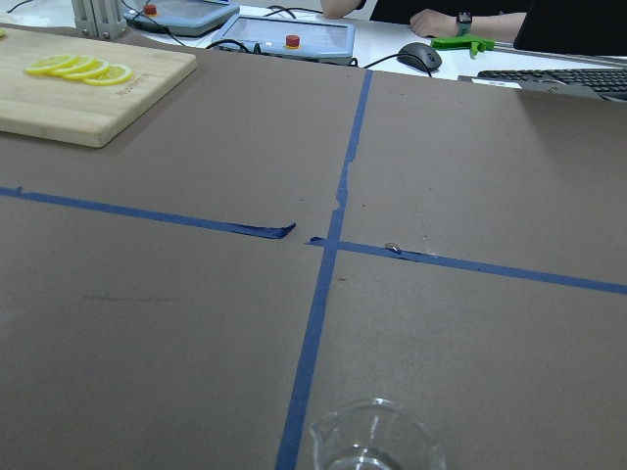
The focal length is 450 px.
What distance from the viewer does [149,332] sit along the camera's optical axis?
0.277 m

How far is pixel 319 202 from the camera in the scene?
39.7 centimetres

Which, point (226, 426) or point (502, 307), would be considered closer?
point (226, 426)

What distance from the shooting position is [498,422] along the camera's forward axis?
0.815 feet

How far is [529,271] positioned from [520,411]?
127 millimetres

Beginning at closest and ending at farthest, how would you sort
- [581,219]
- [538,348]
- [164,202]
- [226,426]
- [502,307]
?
[226,426]
[538,348]
[502,307]
[164,202]
[581,219]

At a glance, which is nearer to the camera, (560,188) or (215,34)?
(560,188)

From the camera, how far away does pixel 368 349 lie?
28.0cm

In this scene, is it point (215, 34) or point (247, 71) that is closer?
point (247, 71)

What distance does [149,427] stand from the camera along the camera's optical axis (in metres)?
0.232

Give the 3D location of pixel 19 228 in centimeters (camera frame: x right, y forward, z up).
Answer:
(-22.3, 34.1, 0.4)

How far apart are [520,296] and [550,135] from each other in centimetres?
29.7

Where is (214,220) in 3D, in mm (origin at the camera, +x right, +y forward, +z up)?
(-81, 366, 10)

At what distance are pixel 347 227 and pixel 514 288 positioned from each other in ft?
0.441

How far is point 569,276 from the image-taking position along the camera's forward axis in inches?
13.62

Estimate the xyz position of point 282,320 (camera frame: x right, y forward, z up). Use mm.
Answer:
(-21, 292, -56)

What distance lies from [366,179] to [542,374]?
226mm

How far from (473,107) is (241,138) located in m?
0.310

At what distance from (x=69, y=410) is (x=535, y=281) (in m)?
0.316

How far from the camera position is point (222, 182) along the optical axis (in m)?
0.410

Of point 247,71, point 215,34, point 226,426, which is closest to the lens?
point 226,426

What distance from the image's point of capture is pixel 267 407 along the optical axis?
0.804 feet

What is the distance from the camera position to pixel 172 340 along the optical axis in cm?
27.4
